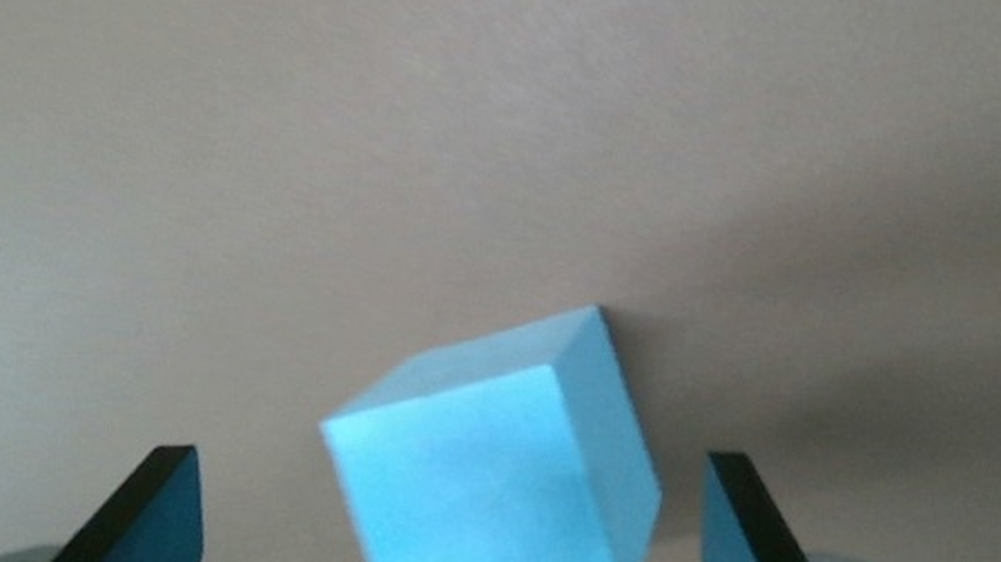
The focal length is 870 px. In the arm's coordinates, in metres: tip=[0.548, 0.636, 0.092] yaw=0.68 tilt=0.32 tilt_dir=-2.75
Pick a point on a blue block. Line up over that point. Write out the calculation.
Blue block: pixel (498, 480)
Where the gripper would land: (509, 417)
Offset right in the picture ~ -0.003 m
Offset up in the picture ~ -0.015 m
Picture right, in the arm's axes = (cos(yaw), sin(yaw)) = (cos(0.68), sin(0.68)) = (0.778, 0.629)
Picture up, in the arm's axes = (-sin(yaw), cos(yaw)) = (-0.629, 0.778)
Move = offset right * picture right + offset up * picture up = -0.003 * (0.778, 0.629) + (-0.015) * (-0.629, 0.778) = (0.007, -0.014) m
Target = tip + move = (0.548, 0.636) + (0.007, -0.014) = (0.555, 0.622) m
Distance to move = sqrt(0.007**2 + (-0.014)**2) = 0.016 m
Lined up before the move (within 0.02 m)? 0.016 < 0.02, so yes
